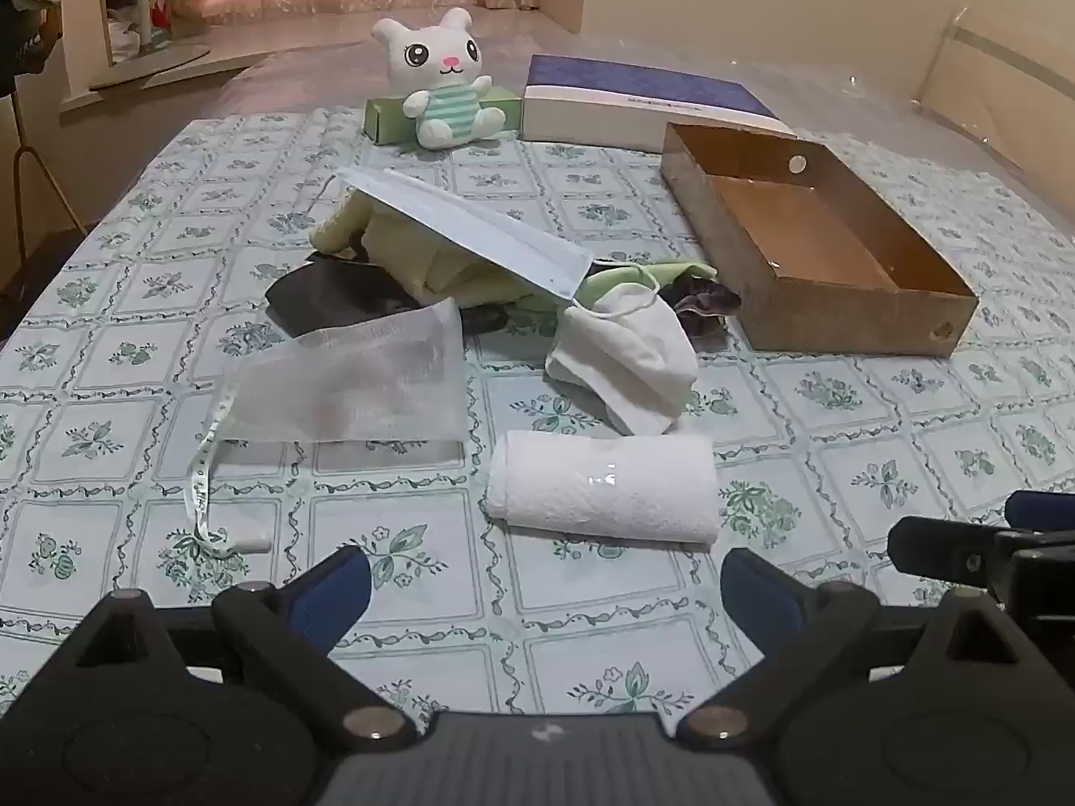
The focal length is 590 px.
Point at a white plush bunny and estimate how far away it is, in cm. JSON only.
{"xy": [445, 82], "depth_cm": 59.5}
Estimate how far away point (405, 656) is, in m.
0.244
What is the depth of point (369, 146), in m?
0.638
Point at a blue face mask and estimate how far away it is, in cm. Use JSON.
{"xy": [469, 228], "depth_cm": 35.6}
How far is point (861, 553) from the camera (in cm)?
30.0
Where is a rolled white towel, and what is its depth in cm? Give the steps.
Pixel: (603, 487)
Edges: (488, 474), (717, 491)
Span in the image = √((717 − 488)² + (491 − 474)²) = 230 px
Actual span ≈ 11.8 cm
Depth = focal length × actual span / span in the image = 590 × 11.8 / 230 = 30.3 cm
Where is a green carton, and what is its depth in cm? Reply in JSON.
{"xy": [382, 122], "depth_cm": 63.3}
